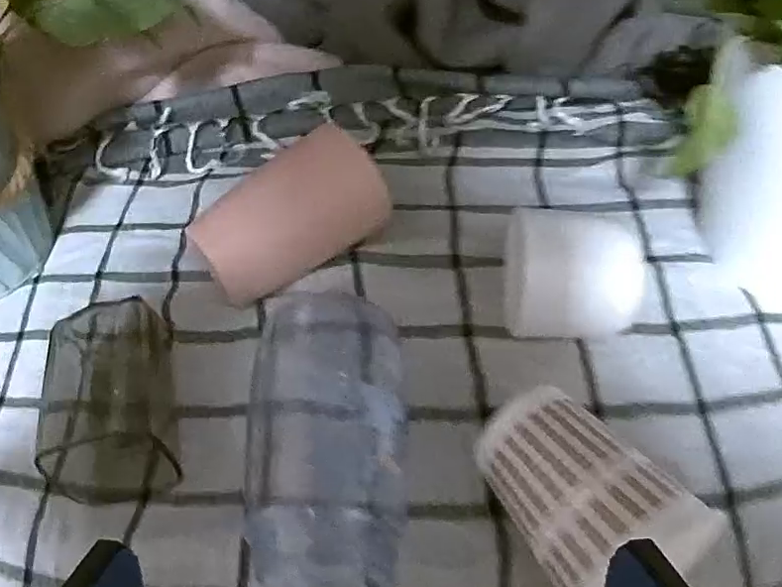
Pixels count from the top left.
**Which side of the pink cup located at (320, 196), right or left from the camera's view, is nearer to the white cup located at (573, 269) for a hand to reach in?
a. right
b. left**
a

**Stretching a string straight from the camera to each, which of the checked paper cup located at (579, 492) or the pink cup located at (320, 196) needs less string?
a. the checked paper cup
b. the pink cup**
a

**With the camera turned upside down around its lens axis, which side of the pink cup located at (320, 196) would the checked paper cup located at (579, 492) be on, right or left?
a. left
b. right**
a

**If someone looks at this photo as it is, which side, left or right, should they search for the white cup located at (573, 269)?
a. right
b. left**
a

**If the picture loses rows of pixels from its top, does the white cup located at (573, 269) outlast the checked paper cup located at (579, 492)?
a. yes
b. no**
b

